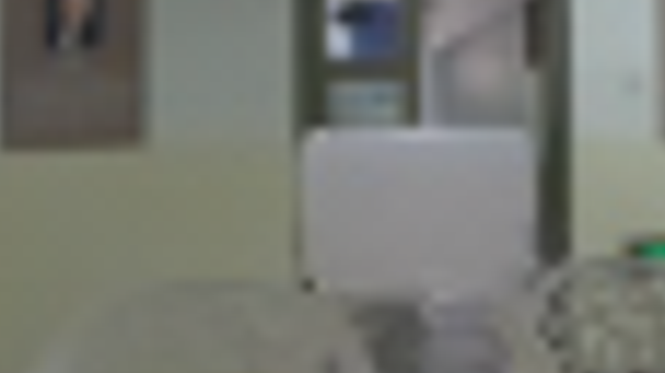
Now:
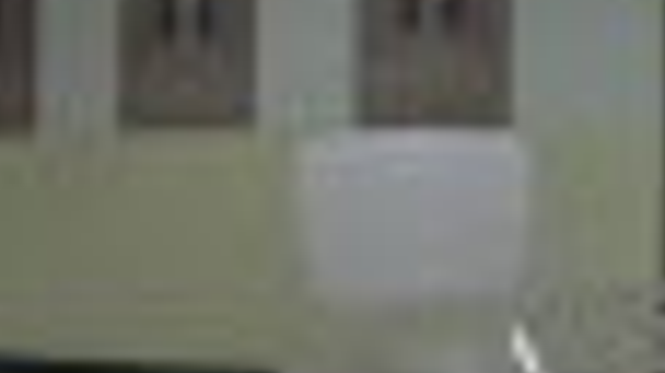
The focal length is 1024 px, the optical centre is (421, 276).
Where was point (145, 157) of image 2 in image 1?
out of view
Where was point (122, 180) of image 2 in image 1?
out of view
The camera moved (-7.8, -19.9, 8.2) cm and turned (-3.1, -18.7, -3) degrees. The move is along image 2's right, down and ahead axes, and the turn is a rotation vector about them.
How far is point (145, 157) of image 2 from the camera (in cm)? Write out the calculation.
Same point in image 1: out of view, so can't triangulate
Depth ≈ 450.0 cm
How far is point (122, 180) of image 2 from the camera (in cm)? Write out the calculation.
Same point in image 1: out of view, so can't triangulate
Depth ≈ 452.3 cm
